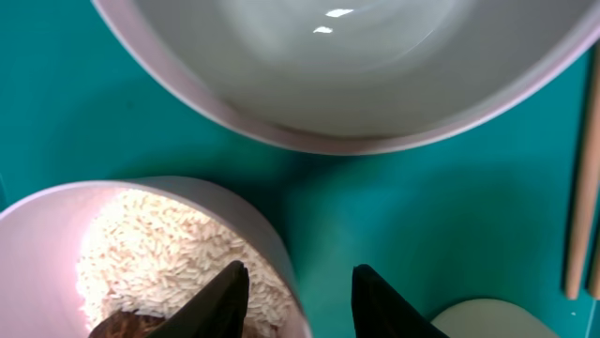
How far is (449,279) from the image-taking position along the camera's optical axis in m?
0.137

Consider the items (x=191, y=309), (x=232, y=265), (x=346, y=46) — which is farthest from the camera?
(x=346, y=46)

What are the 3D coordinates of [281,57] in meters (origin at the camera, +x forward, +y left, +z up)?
(0.109, 0.007, 0.040)

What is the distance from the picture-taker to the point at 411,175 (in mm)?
127

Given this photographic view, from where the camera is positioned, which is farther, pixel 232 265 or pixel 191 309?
pixel 232 265

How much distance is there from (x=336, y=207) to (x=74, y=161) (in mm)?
120

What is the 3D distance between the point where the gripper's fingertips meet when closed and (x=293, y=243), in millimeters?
43

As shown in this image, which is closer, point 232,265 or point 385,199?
point 232,265

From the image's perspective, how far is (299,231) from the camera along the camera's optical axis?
5.38 inches

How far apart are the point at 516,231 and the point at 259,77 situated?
0.125 meters

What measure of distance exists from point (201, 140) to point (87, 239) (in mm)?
61

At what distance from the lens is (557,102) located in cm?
11.7

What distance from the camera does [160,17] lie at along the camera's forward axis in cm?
10.2

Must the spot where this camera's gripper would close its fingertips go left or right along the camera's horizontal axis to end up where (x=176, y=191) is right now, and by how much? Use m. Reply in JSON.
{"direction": "left", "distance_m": 0.044}

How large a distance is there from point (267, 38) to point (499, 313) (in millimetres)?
144

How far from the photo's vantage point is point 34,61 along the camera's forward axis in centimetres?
12.8

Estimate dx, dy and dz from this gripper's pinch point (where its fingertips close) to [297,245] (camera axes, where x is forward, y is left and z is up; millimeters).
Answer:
(43, 1, -1)

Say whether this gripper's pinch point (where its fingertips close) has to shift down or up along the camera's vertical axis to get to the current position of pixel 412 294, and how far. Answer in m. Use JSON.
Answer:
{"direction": "down", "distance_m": 0.024}

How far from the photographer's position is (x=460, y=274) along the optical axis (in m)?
0.136

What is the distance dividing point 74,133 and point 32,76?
1.12 inches

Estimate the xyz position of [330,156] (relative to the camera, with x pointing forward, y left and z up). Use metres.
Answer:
(0.128, -0.012, 0.006)

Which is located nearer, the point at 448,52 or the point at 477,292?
the point at 448,52

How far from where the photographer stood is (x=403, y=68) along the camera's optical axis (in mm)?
105

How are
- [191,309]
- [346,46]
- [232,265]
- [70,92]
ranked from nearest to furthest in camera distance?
1. [191,309]
2. [232,265]
3. [346,46]
4. [70,92]

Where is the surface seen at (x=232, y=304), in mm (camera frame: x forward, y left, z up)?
(76, 17, -34)

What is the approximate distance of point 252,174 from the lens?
0.132 meters

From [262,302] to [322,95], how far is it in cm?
8.7
